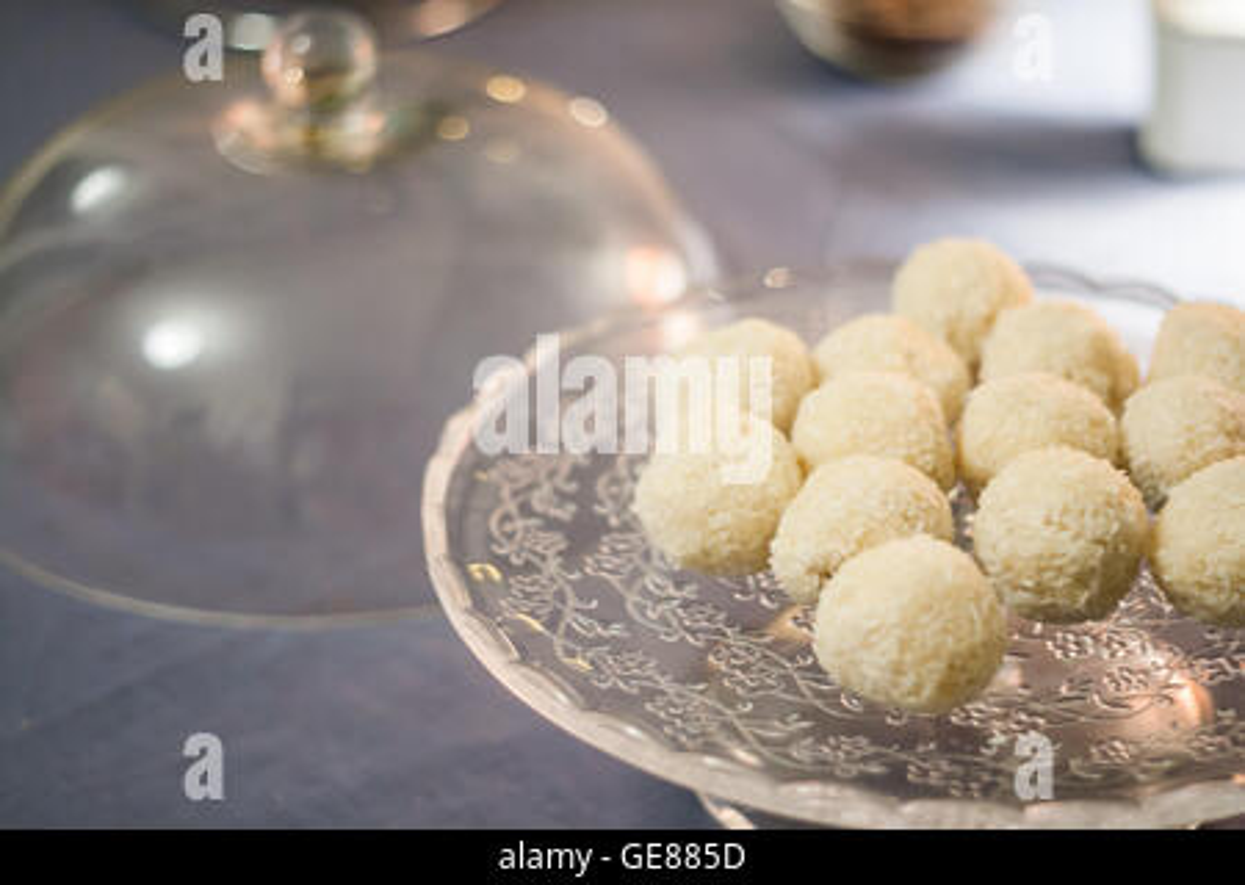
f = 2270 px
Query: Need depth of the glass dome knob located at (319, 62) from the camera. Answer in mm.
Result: 528
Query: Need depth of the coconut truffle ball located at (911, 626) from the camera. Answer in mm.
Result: 388
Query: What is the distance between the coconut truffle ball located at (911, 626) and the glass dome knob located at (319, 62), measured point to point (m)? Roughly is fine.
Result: 0.22
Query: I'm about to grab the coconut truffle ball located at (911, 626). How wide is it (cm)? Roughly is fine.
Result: 3
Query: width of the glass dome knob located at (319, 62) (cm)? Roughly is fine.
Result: 3
